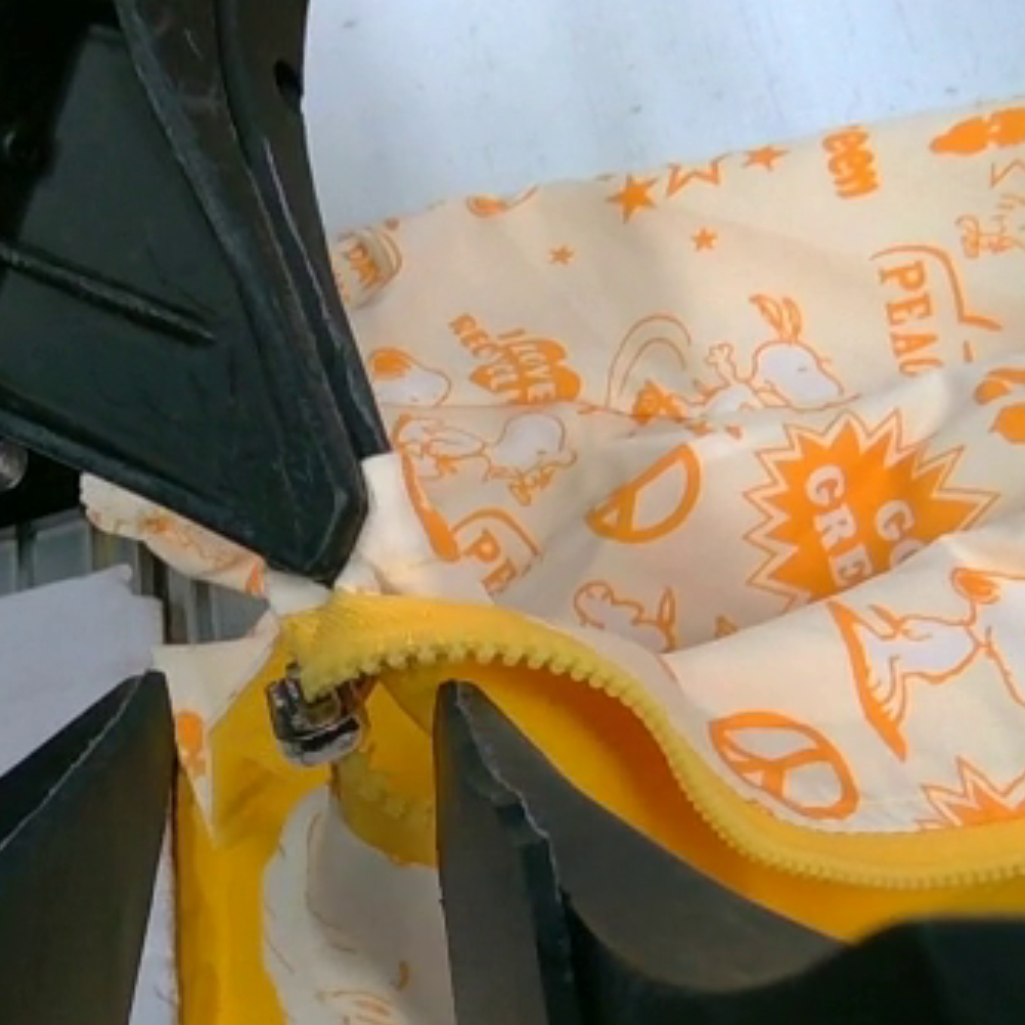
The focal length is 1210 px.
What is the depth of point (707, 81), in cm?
38.7
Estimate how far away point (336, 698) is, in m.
0.167
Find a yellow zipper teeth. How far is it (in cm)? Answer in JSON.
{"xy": [366, 661], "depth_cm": 15.8}
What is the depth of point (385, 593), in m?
0.163
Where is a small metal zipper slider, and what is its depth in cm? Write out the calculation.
Location: (320, 731)
Opposite edges: (273, 713), (364, 719)
Span in the image = sqrt((364 - 273)**2 + (719 - 713)**2) = 91 px
Real span ~ 1.3 cm
Depth = focal length * real span / span in the image = 1210 * 1.3 / 91 = 17.3 cm
